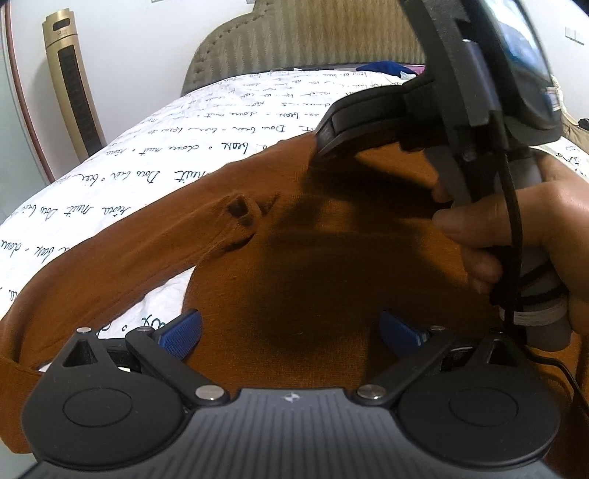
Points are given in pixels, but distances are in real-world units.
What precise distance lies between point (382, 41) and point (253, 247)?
5.971ft

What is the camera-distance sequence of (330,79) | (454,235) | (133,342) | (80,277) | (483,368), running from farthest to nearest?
(330,79) > (80,277) > (454,235) > (133,342) > (483,368)

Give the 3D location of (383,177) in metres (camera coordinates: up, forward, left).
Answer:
(0.062, 0.243, -0.087)

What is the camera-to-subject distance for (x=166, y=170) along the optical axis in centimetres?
30.8

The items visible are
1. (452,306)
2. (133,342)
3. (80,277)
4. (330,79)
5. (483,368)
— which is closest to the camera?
(483,368)

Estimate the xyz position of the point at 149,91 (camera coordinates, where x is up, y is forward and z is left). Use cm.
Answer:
(67.8, 96.7, 62.6)

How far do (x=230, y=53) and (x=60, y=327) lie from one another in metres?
1.274

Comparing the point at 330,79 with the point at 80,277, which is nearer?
the point at 80,277

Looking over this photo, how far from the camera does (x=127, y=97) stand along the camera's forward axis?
3.046 feet

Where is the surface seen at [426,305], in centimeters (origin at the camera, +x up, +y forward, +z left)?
(-3.8, 15.4, -8.5)

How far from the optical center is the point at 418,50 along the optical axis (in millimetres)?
1494

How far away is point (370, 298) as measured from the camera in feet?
0.527

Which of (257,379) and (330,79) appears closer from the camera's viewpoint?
(257,379)

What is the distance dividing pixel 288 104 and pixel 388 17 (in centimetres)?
154.0

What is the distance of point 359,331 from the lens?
0.477 feet

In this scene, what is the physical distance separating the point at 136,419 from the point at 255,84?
0.727 metres

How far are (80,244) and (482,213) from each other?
30.1 centimetres

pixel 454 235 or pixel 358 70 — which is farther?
pixel 358 70

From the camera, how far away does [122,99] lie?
919mm

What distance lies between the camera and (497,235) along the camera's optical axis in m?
0.091

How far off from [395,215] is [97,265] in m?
0.255

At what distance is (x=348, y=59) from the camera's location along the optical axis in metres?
1.318

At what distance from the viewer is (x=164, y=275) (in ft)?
0.602
